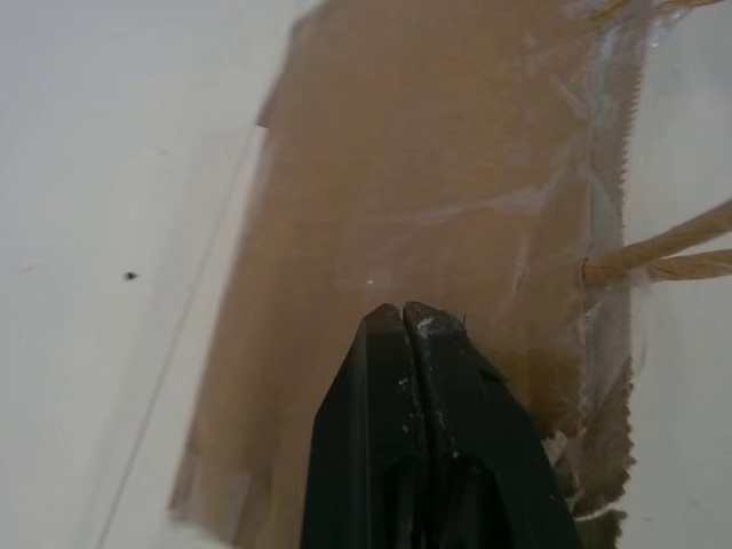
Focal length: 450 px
Prompt: How far is the spot at (413, 430) from where the picture was taken, in cm? Answer in a sentence.
Response: The estimated depth of the spot at (413, 430) from the camera is 6.2 cm.

Prompt: Of the spot at (443, 403) and the spot at (191, 230), which lies nearer to the camera? Answer in a sentence.
Response: Weighing the spot at (443, 403) against the spot at (191, 230) for camera distance, the nearer is the spot at (443, 403).

Prompt: need distance the spot at (184, 303) to the spot at (364, 391)
Give it in cm. Answer in a sentence.
Response: The real-world distance between the spot at (184, 303) and the spot at (364, 391) is approximately 18.1 cm.

Prompt: From where this photo was taken, how far away is the spot at (325, 432), in cm? Answer in a sentence.
Response: Looking through the camera, the spot at (325, 432) is about 6.5 cm away.

Prompt: how far away is the spot at (148, 361) from the camera in this shot
Give it in cm. Answer in a sentence.
Response: The distance from the camera to the spot at (148, 361) is 21.5 cm.

Prompt: Could you estimate how far the spot at (184, 303) is from the camera, in cm? Answer in a sentence.
Response: The camera is separated from the spot at (184, 303) by 22.4 cm.

